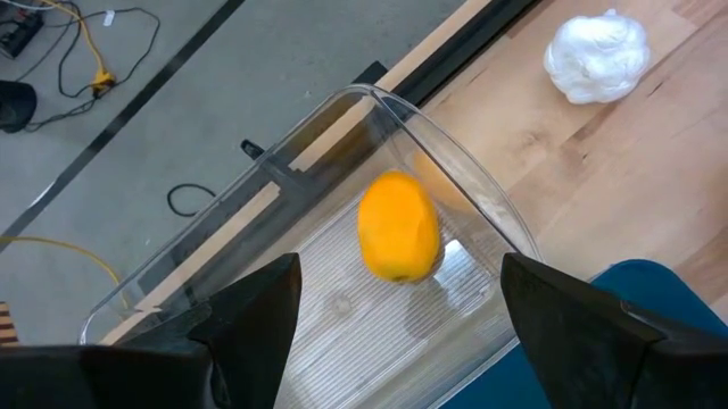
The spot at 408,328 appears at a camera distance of twenty-seven centimetres.
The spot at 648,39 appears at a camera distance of twenty-six centimetres.
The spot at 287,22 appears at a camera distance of one hundred forty-five centimetres.
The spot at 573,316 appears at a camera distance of seven centimetres.
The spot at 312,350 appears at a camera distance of twenty-nine centimetres.
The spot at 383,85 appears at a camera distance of thirty centimetres.
